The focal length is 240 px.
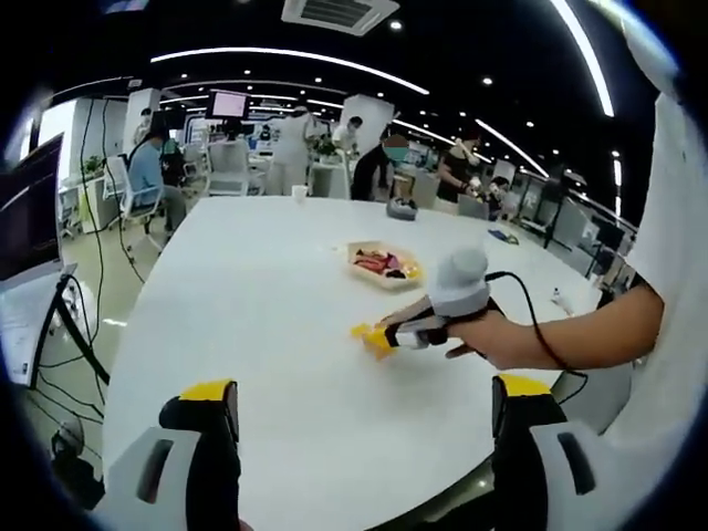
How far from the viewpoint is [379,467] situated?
21.7 centimetres

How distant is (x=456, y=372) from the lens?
37.2cm

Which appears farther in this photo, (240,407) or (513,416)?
(240,407)

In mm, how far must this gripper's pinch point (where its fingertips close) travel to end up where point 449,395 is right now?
292

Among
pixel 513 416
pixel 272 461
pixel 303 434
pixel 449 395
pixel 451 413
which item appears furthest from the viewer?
pixel 449 395

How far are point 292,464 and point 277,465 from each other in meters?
0.021

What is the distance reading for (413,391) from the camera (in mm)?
339

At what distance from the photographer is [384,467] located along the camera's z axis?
0.217m

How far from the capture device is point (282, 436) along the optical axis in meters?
0.249

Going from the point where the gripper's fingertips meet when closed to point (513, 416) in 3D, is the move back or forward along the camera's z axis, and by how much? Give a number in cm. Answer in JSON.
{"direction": "back", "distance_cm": 6.2}

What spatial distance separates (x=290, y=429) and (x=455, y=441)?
231mm

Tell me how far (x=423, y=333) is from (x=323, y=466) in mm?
221

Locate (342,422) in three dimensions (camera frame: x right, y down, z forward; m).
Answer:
(-0.026, 0.214, 0.283)

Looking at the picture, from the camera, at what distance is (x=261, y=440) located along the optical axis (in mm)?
236

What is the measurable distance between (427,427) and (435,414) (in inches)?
1.11

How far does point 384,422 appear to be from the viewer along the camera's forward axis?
28.5cm

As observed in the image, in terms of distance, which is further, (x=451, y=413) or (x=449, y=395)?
(x=449, y=395)

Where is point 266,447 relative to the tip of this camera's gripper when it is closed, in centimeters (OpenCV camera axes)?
(-12.4, 18.4, 10.3)

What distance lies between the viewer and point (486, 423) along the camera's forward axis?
26.5cm

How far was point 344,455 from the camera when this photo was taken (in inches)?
9.18

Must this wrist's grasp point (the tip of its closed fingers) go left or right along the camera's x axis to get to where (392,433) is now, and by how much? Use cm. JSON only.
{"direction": "right", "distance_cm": 4.6}

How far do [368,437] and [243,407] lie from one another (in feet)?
0.628

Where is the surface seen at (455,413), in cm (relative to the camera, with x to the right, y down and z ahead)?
(14.5, 21.8, 29.2)

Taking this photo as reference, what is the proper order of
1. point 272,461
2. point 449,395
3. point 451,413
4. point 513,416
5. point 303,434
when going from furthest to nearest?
point 449,395
point 451,413
point 303,434
point 272,461
point 513,416

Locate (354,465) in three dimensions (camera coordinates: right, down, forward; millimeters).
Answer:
(-8, 243, 220)

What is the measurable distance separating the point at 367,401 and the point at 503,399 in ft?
0.950

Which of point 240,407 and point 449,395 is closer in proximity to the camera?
point 240,407
